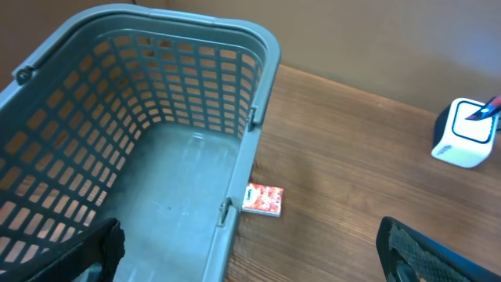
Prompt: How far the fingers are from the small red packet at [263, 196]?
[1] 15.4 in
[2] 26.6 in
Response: [1] 15.4 in

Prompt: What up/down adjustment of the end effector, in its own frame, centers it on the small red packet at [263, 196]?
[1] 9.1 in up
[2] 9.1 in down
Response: [2] 9.1 in down

